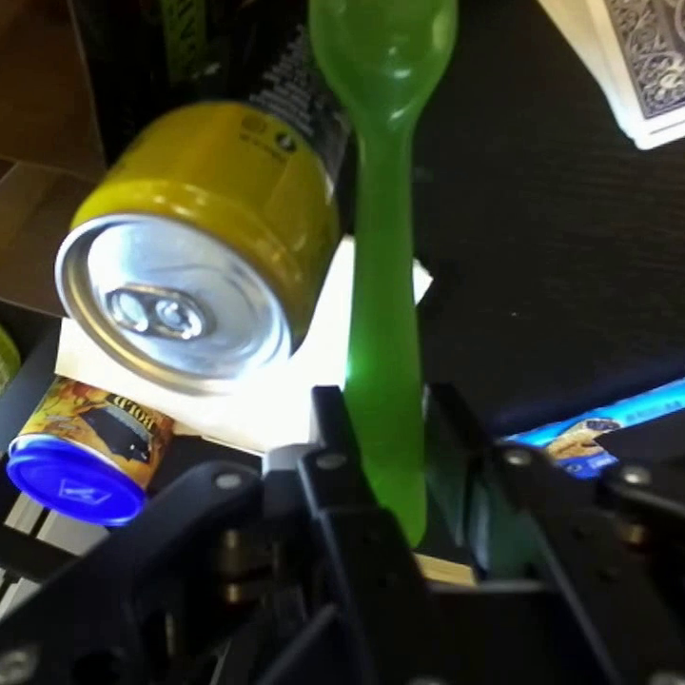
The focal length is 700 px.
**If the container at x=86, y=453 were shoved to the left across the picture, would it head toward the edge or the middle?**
The edge

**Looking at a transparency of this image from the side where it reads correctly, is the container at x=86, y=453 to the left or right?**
Left

